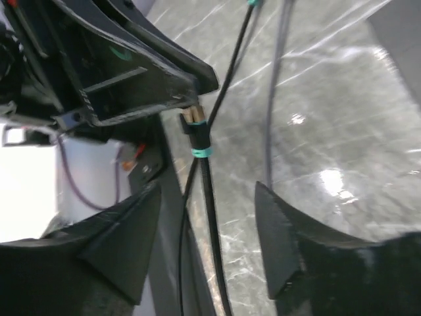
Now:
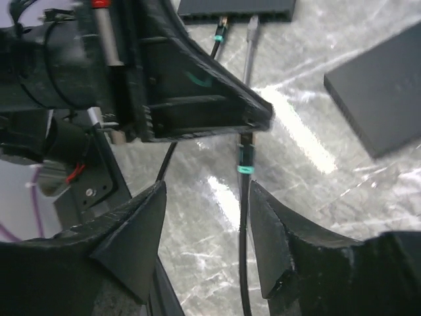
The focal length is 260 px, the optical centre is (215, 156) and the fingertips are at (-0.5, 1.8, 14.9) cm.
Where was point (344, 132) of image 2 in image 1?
[397, 99]
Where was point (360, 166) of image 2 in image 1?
[417, 146]
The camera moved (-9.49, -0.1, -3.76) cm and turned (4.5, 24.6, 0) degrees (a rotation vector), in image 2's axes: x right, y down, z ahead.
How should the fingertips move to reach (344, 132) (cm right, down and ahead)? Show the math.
Same point in image 1: (397, 99)
Lens distortion: small
Corrected for the turn = (397, 99) rotated by (-4.5, -24.6, 0) degrees = (261, 128)
Shift in x = 261 - 344 = -83 px
Pixels from centre = 261 - 215 = 46 px
Depth = (focal length * move right - pixels from centre * move ahead) / shift = (260 * (-9.49) - 46 * (-3.76)) / (-83) = (-2467.4 - (-172.96)) / (-83) = -2294.44 / (-83) = 27.6 cm
Right of the camera ~ 13.8 cm
Down from the camera ~ -2.6 cm
Offset = (right, down, depth) - fingertips = (13.8, -2.6, 27.6) - (-0.5, 1.8, 14.9) = (14.3, -4.4, 12.7) cm
Is that point where the fingertips would close? no
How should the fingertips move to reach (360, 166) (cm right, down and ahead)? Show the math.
Same point in image 1: (417, 146)
Lens distortion: small
Corrected for the turn = (417, 146) rotated by (-4.5, -24.6, 0) degrees = (276, 167)
Shift in x = 276 - 360 = -84 px
Pixels from centre = 276 - 215 = 61 px
Depth = (focal length * move right - pixels from centre * move ahead) / shift = (260 * (-9.49) - 61 * (-3.76)) / (-84) = (-2467.4 - (-229.36)) / (-84) = -2238.04 / (-84) = 26.6 cm
Right of the camera ~ 15.0 cm
Down from the camera ~ 1.0 cm
Offset = (right, down, depth) - fingertips = (15.0, 1.0, 26.6) - (-0.5, 1.8, 14.9) = (15.5, -0.8, 11.7) cm
Is that point where the fingertips would close? no
